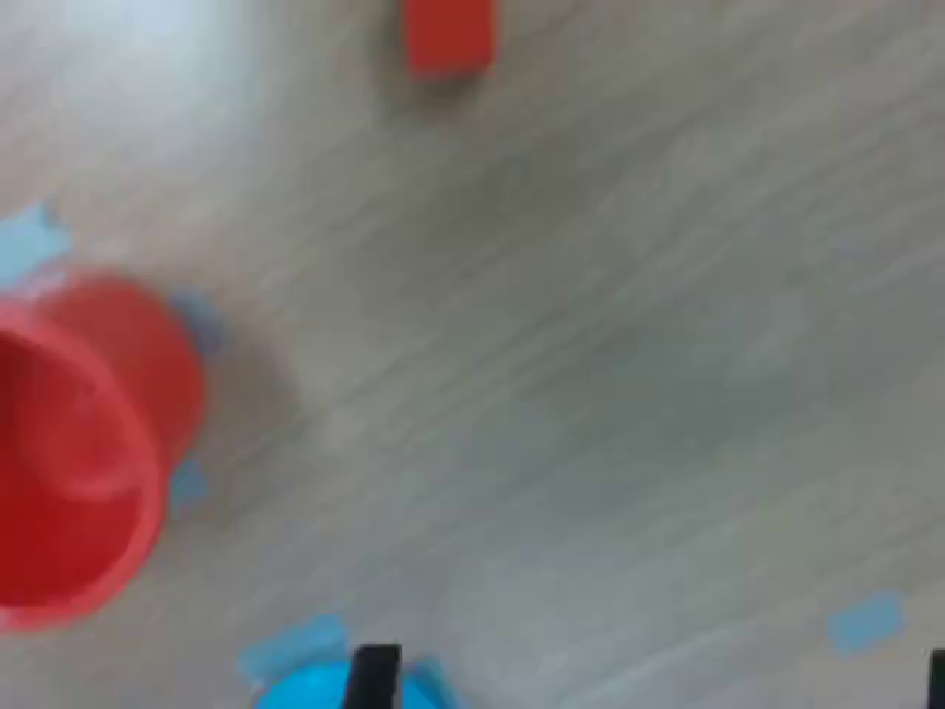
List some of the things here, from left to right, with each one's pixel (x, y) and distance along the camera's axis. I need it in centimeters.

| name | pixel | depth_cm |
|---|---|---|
| red plastic cup | [102, 386] | 23.7 |
| blue tape piece | [188, 480] | 32.9 |
| blue tape piece | [203, 322] | 31.0 |
| blue tape piece | [322, 638] | 35.3 |
| blue tape piece | [427, 675] | 36.0 |
| red block | [443, 37] | 25.6 |
| blue tape piece | [855, 629] | 35.5 |

